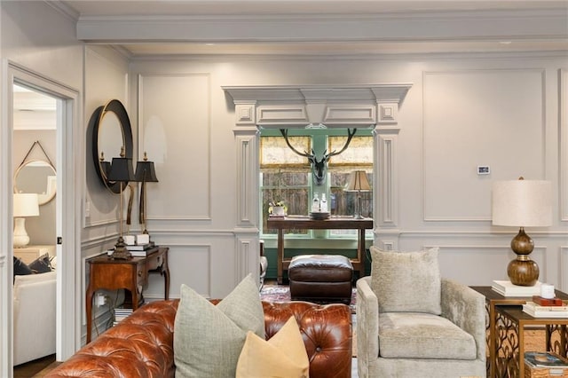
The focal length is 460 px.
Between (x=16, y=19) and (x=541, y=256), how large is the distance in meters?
4.80

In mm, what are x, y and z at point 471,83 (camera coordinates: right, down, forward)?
(1852, -1037, 4559)

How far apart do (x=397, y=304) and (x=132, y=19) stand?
2.95 metres

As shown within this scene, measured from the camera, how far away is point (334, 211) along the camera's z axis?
7.31m

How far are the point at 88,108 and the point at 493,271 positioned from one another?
13.3 feet

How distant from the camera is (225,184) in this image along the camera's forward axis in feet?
15.5

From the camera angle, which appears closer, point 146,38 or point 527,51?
point 146,38

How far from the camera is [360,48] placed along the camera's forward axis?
177 inches

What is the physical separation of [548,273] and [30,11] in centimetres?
489

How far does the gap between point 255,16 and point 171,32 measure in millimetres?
675

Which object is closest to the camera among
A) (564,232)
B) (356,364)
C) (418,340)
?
(418,340)

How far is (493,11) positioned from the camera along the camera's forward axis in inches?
138

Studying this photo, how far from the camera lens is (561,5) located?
3410 millimetres

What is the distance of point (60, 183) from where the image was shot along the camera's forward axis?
141 inches

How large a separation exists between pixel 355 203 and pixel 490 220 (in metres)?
2.89

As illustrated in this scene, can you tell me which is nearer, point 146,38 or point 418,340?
point 418,340

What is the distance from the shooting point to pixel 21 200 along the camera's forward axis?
4.75m

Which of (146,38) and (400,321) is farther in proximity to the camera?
(146,38)

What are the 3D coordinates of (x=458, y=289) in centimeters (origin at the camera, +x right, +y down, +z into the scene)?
(114, 66, 302)

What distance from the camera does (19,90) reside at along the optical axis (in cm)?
502

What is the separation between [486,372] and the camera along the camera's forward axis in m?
3.07

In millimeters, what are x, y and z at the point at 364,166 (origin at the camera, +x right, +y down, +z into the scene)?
(1268, -357, 7293)

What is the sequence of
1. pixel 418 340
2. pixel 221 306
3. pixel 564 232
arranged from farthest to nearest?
pixel 564 232 > pixel 418 340 > pixel 221 306
